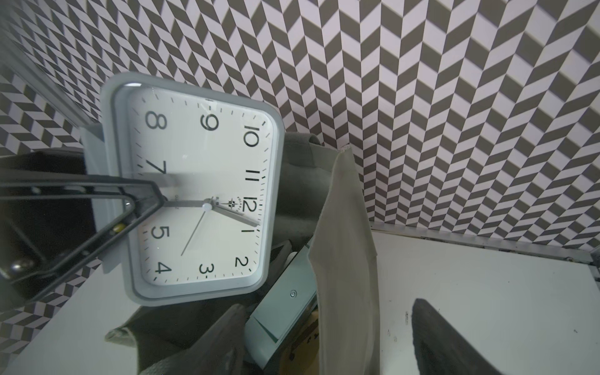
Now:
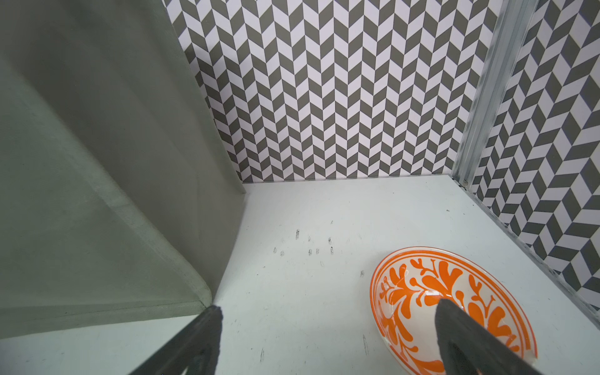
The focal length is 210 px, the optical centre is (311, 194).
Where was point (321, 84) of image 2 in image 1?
[456, 142]
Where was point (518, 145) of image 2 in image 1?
out of view
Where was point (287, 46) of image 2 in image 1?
[426, 106]
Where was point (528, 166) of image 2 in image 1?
out of view
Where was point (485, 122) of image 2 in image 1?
out of view
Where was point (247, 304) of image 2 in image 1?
out of view
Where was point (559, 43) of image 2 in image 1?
out of view
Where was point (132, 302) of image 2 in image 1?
out of view
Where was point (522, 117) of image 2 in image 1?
out of view
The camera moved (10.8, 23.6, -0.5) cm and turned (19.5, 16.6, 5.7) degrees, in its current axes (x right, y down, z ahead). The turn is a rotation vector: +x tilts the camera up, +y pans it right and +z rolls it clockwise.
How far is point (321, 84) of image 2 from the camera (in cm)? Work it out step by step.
In image 1: (456, 142)
Lens distortion: small, but non-square pixels can throw off triangulation
Depth by eye ≈ 41.5 cm
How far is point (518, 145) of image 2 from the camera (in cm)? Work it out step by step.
In image 1: out of view, so can't triangulate
Depth by eye ≈ 37.2 cm
